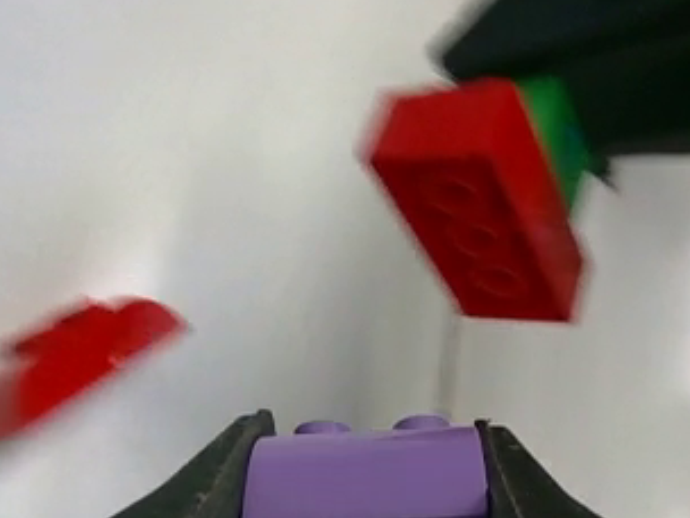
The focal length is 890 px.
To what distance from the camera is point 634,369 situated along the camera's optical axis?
52.4 centimetres

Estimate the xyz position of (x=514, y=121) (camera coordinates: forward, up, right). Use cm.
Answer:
(18.6, 2.8, 3.5)

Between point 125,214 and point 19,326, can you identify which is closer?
point 19,326

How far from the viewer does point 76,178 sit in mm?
313

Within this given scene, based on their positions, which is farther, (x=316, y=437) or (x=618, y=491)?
(x=618, y=491)

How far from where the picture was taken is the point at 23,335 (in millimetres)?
287

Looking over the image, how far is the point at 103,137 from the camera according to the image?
32.4 centimetres

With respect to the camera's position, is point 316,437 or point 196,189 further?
point 196,189

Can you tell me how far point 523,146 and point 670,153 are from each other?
5.4 centimetres

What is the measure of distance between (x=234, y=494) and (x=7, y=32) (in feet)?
0.792

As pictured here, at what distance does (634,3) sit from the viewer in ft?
0.620

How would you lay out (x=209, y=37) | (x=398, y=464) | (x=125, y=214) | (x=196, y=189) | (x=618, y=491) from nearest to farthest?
(x=398, y=464), (x=125, y=214), (x=196, y=189), (x=209, y=37), (x=618, y=491)

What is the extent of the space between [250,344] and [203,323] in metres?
0.022

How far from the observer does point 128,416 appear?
0.303 meters

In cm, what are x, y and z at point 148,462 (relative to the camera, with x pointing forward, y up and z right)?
(30.4, -7.0, -6.7)

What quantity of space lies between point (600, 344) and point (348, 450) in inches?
15.95

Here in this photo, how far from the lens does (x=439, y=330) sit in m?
0.420

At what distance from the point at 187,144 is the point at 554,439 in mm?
243

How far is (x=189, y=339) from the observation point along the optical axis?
327mm

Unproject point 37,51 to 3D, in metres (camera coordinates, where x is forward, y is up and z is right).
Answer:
(0.316, 0.070, -0.104)

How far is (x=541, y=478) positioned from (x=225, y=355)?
0.234 m

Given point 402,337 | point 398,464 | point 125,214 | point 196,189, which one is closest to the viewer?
point 398,464

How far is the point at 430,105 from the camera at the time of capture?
0.635 feet
